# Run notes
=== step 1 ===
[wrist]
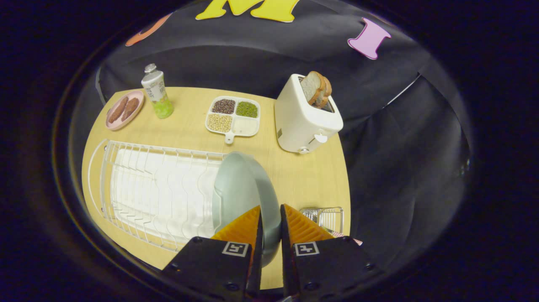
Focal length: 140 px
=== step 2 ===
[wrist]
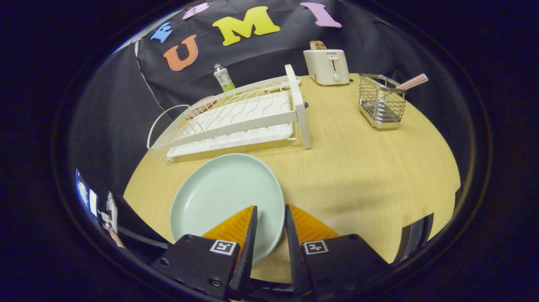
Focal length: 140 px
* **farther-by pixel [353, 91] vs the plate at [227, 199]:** 16.5 cm
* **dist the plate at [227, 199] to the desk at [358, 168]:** 19.3 cm
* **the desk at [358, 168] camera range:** 16.4 cm
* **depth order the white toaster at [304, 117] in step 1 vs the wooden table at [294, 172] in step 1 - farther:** The wooden table
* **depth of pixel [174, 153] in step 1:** 30.5 cm
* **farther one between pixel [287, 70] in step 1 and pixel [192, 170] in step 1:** Pixel [287, 70] in step 1
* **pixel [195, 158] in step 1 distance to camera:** 32.8 cm
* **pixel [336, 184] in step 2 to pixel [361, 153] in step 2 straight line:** 8.0 cm
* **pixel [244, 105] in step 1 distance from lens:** 45.7 cm
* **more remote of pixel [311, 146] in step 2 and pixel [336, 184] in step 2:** Pixel [311, 146] in step 2
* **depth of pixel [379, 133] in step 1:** 63.1 cm
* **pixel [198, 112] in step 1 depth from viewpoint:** 39.4 cm
